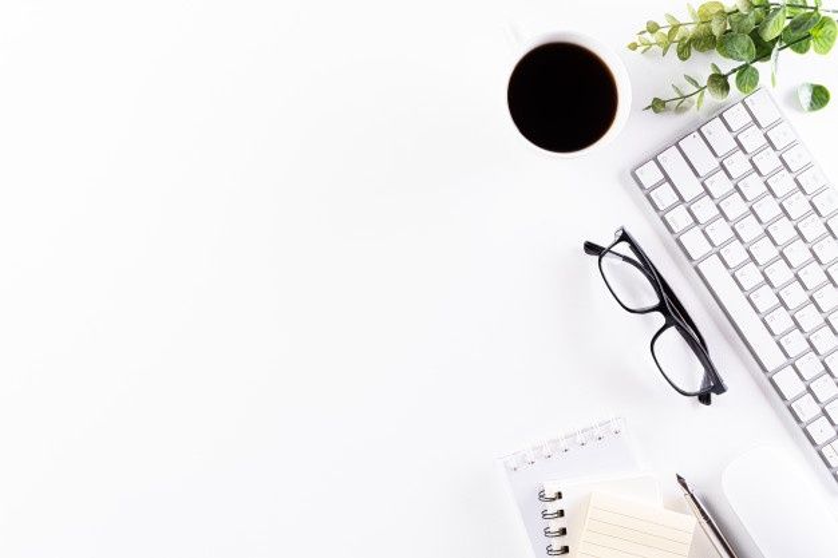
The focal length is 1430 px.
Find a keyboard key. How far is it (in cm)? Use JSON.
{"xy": [740, 312], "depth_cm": 101.5}
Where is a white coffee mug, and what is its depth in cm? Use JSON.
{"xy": [608, 62], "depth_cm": 97.0}
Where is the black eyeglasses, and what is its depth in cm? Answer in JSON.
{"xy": [660, 299], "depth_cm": 102.6}
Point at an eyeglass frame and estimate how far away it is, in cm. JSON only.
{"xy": [665, 311], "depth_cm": 102.8}
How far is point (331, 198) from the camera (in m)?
1.039
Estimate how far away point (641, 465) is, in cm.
103.6
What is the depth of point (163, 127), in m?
1.039
